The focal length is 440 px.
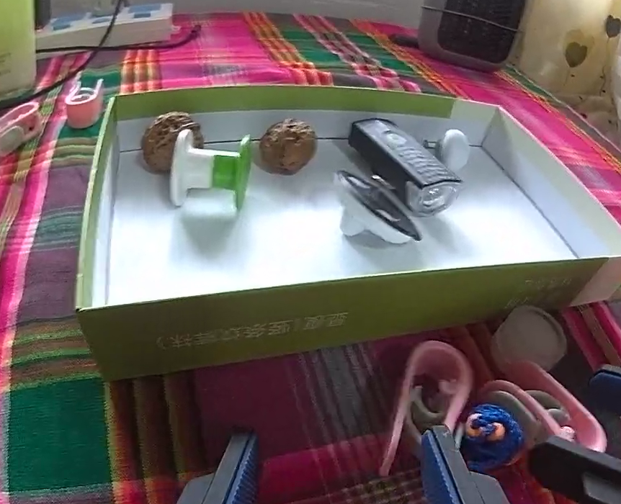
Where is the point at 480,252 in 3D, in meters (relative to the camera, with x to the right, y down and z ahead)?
(0.083, -0.002, 0.206)

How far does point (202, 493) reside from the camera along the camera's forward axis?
8.3 cm

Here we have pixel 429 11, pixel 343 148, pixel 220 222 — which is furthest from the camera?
pixel 429 11

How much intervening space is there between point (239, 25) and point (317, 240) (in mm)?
367

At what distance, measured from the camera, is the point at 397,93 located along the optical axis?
0.822 ft

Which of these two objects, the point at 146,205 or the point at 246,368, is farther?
the point at 146,205

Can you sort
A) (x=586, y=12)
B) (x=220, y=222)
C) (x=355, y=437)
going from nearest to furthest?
(x=355, y=437), (x=220, y=222), (x=586, y=12)

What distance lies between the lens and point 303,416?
133mm

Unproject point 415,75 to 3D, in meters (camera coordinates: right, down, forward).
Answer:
(0.097, -0.174, 0.398)

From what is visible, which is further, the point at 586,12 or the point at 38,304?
the point at 586,12

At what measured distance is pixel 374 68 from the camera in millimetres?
381

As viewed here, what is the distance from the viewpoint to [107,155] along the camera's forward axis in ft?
0.600

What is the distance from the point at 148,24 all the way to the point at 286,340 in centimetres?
37.0

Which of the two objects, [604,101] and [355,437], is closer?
[355,437]

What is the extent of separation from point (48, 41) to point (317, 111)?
29.8cm

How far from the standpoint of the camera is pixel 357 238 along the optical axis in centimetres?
19.7

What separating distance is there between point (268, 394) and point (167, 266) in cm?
6.7

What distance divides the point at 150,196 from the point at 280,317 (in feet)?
0.348

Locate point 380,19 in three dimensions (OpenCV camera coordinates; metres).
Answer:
(0.102, -0.373, 0.628)

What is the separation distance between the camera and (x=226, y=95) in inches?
8.79

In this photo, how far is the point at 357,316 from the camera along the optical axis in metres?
0.143

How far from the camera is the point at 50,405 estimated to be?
12.1 cm

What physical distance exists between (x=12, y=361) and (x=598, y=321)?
259 millimetres
